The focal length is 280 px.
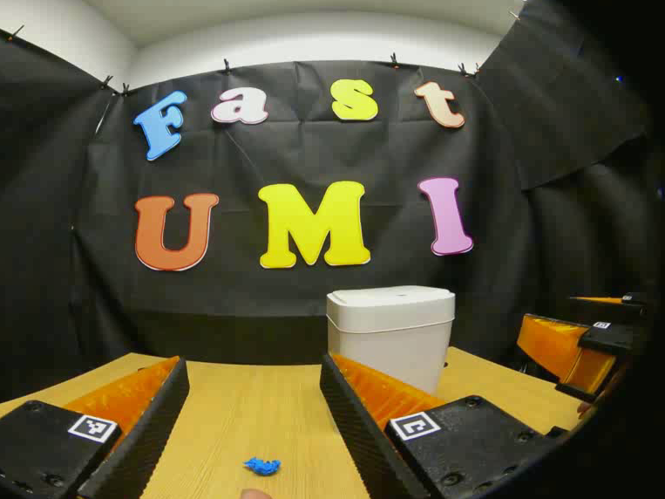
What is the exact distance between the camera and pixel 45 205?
506mm

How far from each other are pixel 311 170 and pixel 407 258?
17.89 inches

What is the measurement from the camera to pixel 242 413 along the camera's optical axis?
44.0cm

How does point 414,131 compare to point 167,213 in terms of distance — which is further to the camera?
point 414,131

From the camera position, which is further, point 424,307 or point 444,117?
point 444,117

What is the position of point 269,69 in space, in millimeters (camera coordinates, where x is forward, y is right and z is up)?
(902, -200, 839)

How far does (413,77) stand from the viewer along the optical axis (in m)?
0.999

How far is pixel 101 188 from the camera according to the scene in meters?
0.681

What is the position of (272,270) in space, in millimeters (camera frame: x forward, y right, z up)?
(807, -176, -72)

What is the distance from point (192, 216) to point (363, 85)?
90.2 cm

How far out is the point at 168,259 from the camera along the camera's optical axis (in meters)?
0.746

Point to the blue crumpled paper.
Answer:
[261, 466]

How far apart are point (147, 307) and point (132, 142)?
701 millimetres

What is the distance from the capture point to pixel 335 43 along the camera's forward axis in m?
1.029

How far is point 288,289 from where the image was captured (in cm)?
80.6

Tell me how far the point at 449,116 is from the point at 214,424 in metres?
1.310

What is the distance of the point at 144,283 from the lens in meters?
0.705
